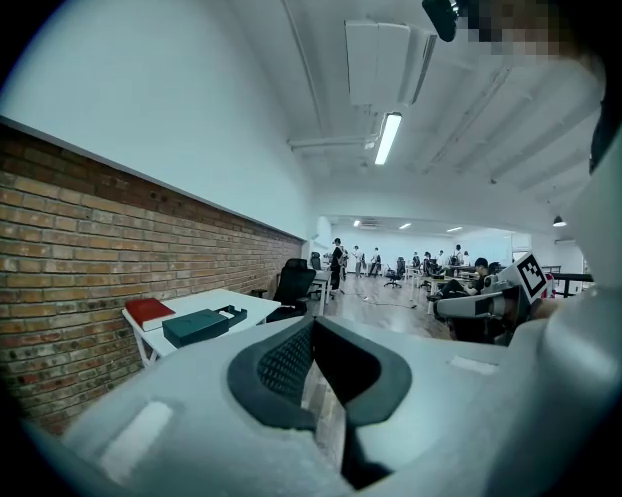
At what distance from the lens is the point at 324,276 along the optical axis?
2.37 meters

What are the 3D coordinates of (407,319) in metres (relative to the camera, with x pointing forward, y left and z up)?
(2.375, -1.777, -1.322)

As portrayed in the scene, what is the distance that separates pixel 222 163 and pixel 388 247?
221.30 inches

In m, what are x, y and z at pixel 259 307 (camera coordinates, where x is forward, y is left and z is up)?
(0.949, 0.344, -0.399)

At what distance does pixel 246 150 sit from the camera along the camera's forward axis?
116.7cm

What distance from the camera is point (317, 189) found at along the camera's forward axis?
3.57 m

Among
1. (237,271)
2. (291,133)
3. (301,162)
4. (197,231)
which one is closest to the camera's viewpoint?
(197,231)

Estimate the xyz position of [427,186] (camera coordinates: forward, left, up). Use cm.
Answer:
(296.7, -283.6, 148.8)

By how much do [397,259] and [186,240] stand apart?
5.93 metres

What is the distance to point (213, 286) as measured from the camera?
1125 millimetres

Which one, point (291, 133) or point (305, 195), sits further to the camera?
point (305, 195)

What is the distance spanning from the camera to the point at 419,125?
1746 millimetres

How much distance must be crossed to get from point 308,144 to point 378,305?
353.0 cm

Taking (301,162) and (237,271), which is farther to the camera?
(301,162)

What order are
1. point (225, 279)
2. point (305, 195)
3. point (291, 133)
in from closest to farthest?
point (225, 279) < point (291, 133) < point (305, 195)

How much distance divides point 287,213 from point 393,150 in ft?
8.38

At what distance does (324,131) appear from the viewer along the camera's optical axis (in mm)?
2132

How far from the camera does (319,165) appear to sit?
121.32 inches

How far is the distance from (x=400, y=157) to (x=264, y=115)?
292.1 centimetres

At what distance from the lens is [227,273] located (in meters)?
1.30

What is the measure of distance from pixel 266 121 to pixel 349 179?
99.00 inches

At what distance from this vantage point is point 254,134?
1.23 metres
